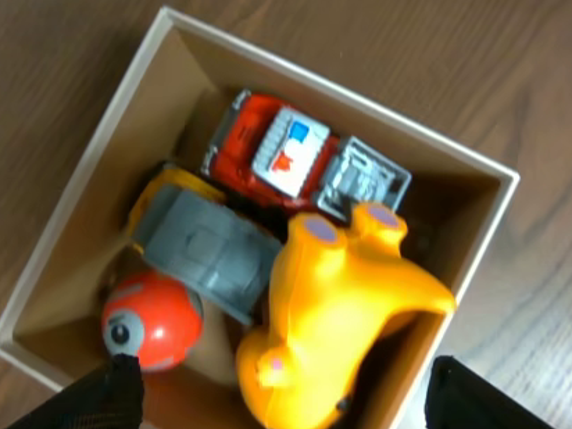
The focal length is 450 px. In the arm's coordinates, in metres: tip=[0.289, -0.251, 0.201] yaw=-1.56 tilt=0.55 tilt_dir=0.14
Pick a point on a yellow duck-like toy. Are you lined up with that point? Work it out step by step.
Yellow duck-like toy: pixel (336, 310)
Going straight down, the gripper lands at: (291, 321)
Offset right in the picture ≈ 0.019 m
Offset up in the picture ≈ 0.005 m
Picture right, in the arm's axes = (cos(yaw), sin(yaw)) = (cos(-1.56), sin(-1.56)) = (0.011, -1.000)
Picture up, in the arm's axes = (-sin(yaw), cos(yaw)) = (1.000, 0.011)
Move = offset right · picture right + offset up · picture up = 0.019 · (0.011, -1.000) + 0.005 · (1.000, 0.011) = (0.005, -0.019) m
New position = tip + move = (0.289, -0.251) + (0.005, -0.019) = (0.294, -0.270) m
Length of the move = √(0.005² + (-0.019)²) = 0.01965 m
Lined up (within 0.02 m)? 0.01965 < 0.02, so yes
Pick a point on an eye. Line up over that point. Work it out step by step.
Eye: pixel (120, 333)
Going straight down, the gripper lands at: (291, 321)
Offset right in the picture ≈ -0.091 m
Offset up in the picture ≈ -0.014 m
Picture right, in the arm's axes = (cos(yaw), sin(yaw)) = (cos(-1.56), sin(-1.56)) = (0.011, -1.000)
Picture up, in the arm's axes = (-sin(yaw), cos(yaw)) = (1.000, 0.011)
Move = offset right · picture right + offset up · picture up = -0.091 · (0.011, -1.000) + (-0.014) · (1.000, 0.011) = (-0.015, 0.091) m
New position = tip + move = (0.289, -0.251) + (-0.015, 0.091) = (0.274, -0.160) m
Length of the move = √((-0.015)² + 0.091²) = 0.092 m
Lined up to begin with (within 0.02 m)? 0.092 ≥ 0.02, so no
